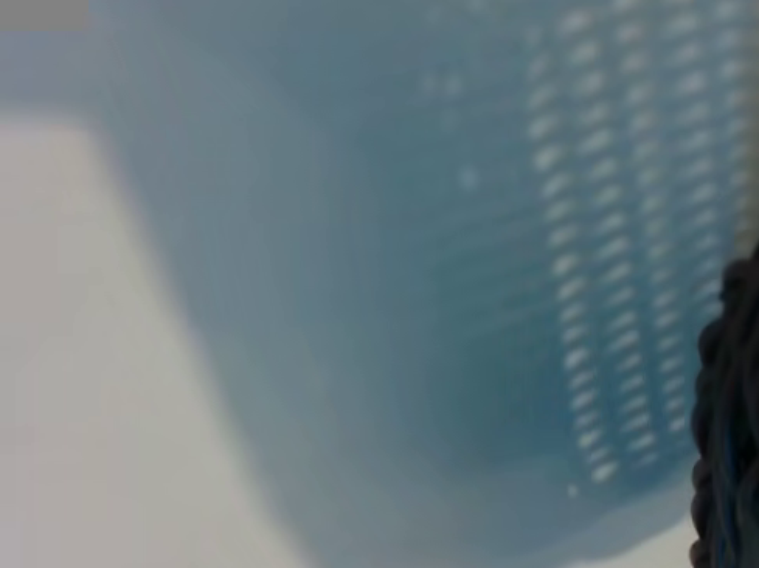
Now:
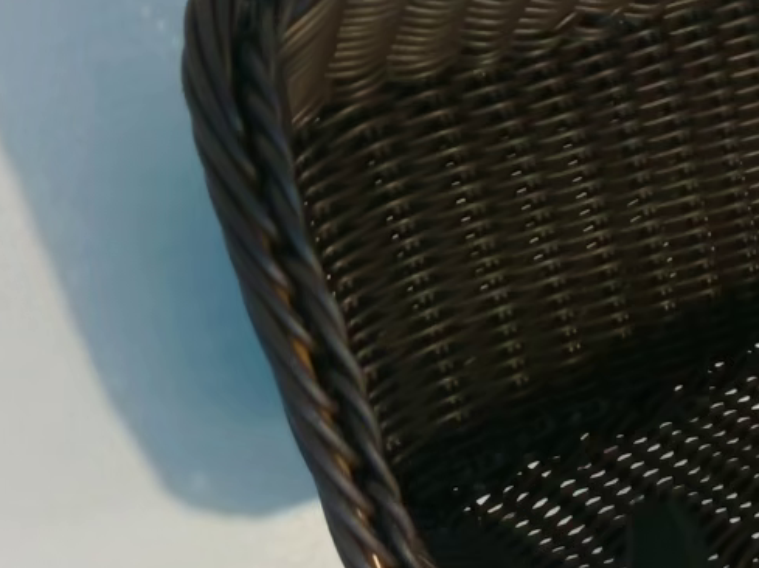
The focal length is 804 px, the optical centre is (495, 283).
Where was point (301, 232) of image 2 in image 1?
moved
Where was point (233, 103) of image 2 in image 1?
moved
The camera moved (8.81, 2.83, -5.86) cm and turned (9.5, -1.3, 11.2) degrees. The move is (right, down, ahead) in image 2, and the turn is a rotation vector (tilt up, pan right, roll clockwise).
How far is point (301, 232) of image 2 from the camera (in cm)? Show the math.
Same point in image 1: it moved, so can't triangulate
Estimated depth ~ 11.7 cm
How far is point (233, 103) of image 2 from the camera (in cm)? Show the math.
Same point in image 1: it moved, so can't triangulate
Estimated depth ~ 11.0 cm
